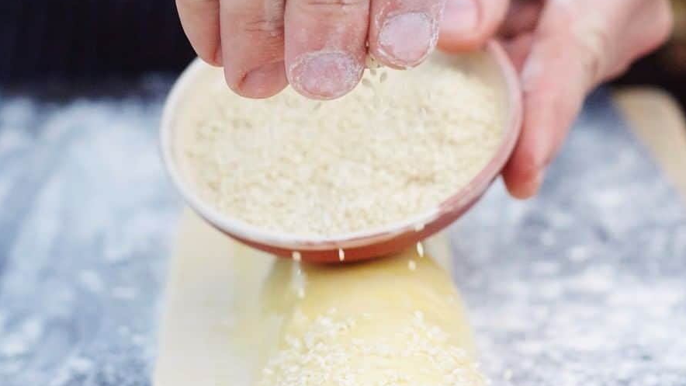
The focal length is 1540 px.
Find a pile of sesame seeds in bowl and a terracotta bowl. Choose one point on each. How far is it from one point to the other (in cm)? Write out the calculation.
Pile of sesame seeds in bowl: at (339, 149), depth ≈ 51.7 cm
Terracotta bowl: at (349, 242), depth ≈ 49.4 cm
Gap across the image ≈ 3.1 cm
Depth gap = 51.7 - 49.4 = 2.3 cm
Straight-line distance = sqrt(gap across the image^2 + depth gap^2) = sqrt(3.1^2 + 2.3^2) = 3.9 cm
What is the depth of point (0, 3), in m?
0.740
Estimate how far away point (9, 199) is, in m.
0.656
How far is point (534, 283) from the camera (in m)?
0.591
